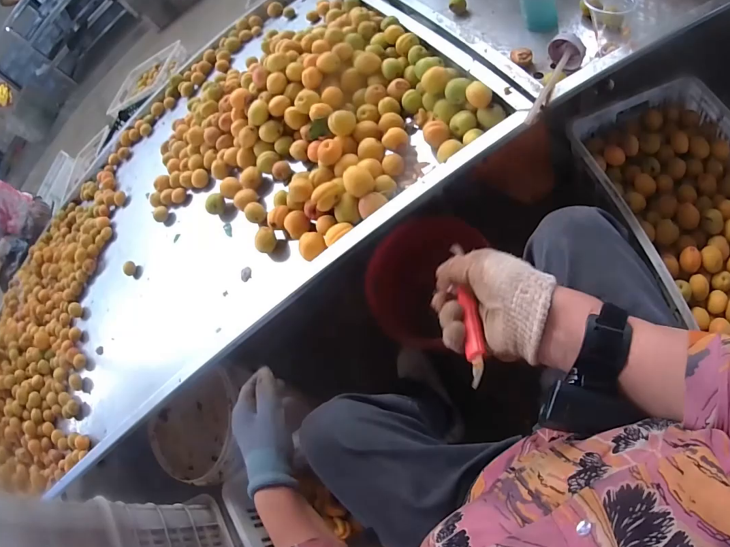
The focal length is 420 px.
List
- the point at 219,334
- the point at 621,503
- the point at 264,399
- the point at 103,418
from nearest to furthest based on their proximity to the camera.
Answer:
the point at 621,503
the point at 264,399
the point at 219,334
the point at 103,418

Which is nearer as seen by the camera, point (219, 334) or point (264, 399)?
point (264, 399)

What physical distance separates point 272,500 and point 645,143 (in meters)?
0.834

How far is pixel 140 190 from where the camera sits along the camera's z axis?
1.033m

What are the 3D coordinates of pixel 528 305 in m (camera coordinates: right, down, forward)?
(0.119, 0.023, 0.290)

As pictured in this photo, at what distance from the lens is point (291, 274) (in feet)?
2.200

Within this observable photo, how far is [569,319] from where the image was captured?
27.6 cm

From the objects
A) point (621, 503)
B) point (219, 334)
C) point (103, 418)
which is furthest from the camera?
point (103, 418)

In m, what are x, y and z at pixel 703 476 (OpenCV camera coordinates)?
(0.179, 0.111, 0.151)

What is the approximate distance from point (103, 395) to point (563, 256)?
0.995 metres

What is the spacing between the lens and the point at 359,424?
0.469 metres

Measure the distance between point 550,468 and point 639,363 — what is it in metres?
0.099

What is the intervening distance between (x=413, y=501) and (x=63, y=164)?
2781 mm

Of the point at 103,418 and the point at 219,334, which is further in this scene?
the point at 103,418

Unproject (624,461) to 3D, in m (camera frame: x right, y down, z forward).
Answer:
(0.161, 0.120, 0.208)

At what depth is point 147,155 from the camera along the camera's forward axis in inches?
44.79

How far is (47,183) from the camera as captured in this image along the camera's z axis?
90.61 inches

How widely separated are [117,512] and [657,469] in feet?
2.392

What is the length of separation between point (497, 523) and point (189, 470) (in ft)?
2.570

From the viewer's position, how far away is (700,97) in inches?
22.78

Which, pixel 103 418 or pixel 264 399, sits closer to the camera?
pixel 264 399

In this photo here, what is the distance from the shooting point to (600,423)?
0.260 metres

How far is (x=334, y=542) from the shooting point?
353 millimetres
